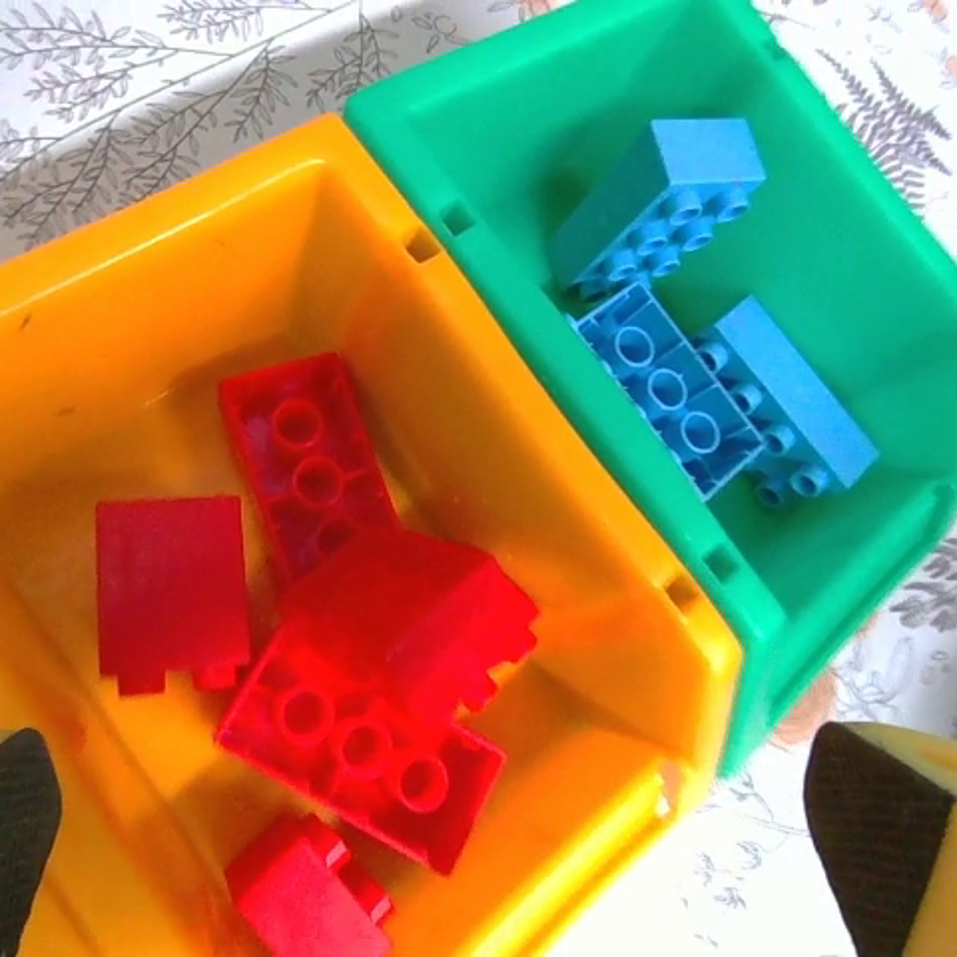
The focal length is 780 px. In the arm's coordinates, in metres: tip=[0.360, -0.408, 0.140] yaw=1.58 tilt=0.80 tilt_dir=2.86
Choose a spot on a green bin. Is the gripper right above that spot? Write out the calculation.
Green bin: at (886, 319)
Spot straight below the gripper: (314, 745)
Offset right in the picture ≈ 0.150 m
Offset up in the picture ≈ 0.109 m
Picture right, in the arm's axes = (cos(yaw), sin(yaw)) = (cos(1.58), sin(1.58)) = (-0.009, 1.000)
Picture up, in the arm's axes = (-sin(yaw), cos(yaw)) = (-1.000, -0.009)
Move = offset right × picture right + offset up × picture up = 0.150 × (-0.009, 1.000) + 0.109 × (-1.000, -0.009) = (-0.110, 0.149) m
Target = tip + move = (0.360, -0.408) + (-0.110, 0.149) = (0.250, -0.259) m
Length of the move = √((-0.110)² + 0.149²) = 0.185 m
Lined up (within 0.02 m)? 0.185 ≥ 0.02, so no
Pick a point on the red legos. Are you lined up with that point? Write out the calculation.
Red legos: at (367, 658)
Spot straight below the gripper: (314, 745)
Offset right in the picture ≈ 0.010 m
Offset up in the picture ≈ 0.019 m
Picture right, in the arm's axes = (cos(yaw), sin(yaw)) = (cos(1.58), sin(1.58)) = (-0.009, 1.000)
Picture up, in the arm's axes = (-sin(yaw), cos(yaw)) = (-1.000, -0.009)
Move = offset right × picture right + offset up × picture up = 0.010 × (-0.009, 1.000) + 0.019 × (-1.000, -0.009) = (-0.019, 0.010) m
Target = tip + move = (0.360, -0.408) + (-0.019, 0.010) = (0.341, -0.398) m
Length of the move = √((-0.019)² + 0.010²) = 0.021 m
Lined up (within 0.02 m)? 0.021 ≥ 0.02, so no
